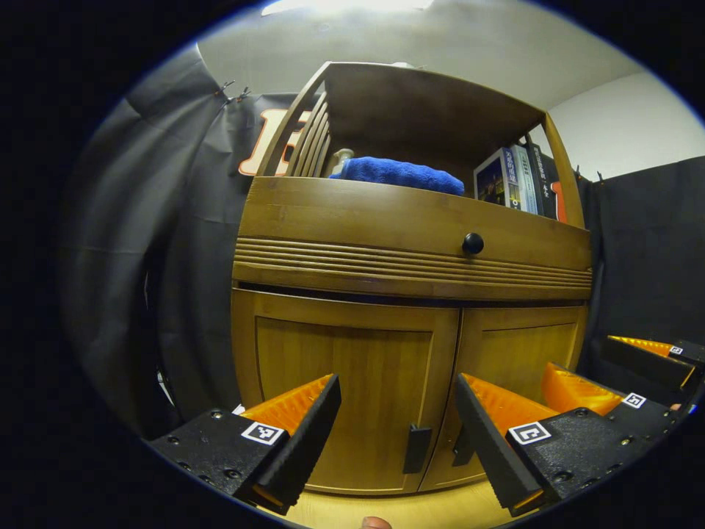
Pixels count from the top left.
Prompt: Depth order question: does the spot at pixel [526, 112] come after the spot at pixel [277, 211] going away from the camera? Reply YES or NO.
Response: YES

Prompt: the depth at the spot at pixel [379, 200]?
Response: 0.253 metres

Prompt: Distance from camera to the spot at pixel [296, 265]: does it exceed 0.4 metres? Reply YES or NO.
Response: NO

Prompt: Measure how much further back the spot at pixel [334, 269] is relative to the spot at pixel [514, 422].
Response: 0.177 metres

